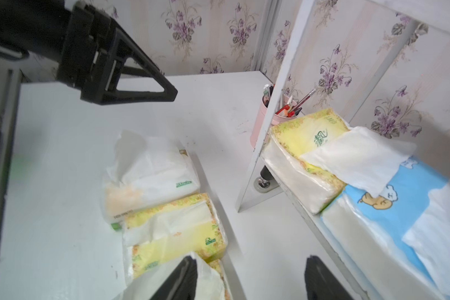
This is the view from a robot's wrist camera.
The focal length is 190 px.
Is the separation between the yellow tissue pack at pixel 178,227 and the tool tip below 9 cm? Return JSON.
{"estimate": false}
